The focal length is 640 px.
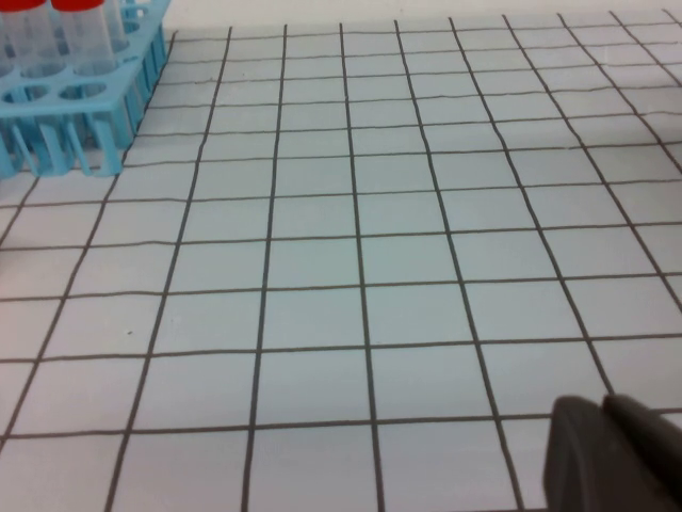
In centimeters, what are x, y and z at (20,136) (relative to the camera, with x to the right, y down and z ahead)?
(-17.6, -7.3, 36.5)

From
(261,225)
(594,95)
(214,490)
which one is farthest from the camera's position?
(594,95)

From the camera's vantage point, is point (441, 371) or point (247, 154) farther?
point (247, 154)

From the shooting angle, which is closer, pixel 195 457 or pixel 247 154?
pixel 195 457

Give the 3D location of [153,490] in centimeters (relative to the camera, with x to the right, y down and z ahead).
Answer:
(-6.4, 8.0, 23.1)

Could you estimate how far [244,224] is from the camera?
345 mm

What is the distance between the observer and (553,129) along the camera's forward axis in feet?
1.358

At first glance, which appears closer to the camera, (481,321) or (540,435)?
(540,435)

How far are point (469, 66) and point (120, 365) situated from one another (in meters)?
0.343

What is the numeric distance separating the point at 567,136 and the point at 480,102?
0.065 meters

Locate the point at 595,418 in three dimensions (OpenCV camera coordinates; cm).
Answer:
(4.1, 2.4, 10.1)

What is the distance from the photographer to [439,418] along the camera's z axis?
252 millimetres

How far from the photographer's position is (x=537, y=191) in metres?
0.364

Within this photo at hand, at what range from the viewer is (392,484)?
23.2 cm

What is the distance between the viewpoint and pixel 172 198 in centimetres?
36.3

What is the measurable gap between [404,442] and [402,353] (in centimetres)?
4.3

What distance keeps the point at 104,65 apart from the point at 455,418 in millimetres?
282

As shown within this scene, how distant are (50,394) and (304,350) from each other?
0.342ft

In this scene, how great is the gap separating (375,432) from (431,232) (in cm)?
12.7

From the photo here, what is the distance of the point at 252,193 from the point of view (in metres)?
0.367

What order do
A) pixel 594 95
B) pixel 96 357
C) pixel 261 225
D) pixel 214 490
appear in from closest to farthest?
1. pixel 214 490
2. pixel 96 357
3. pixel 261 225
4. pixel 594 95

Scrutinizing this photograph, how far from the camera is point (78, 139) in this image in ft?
1.220

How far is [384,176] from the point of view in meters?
0.377
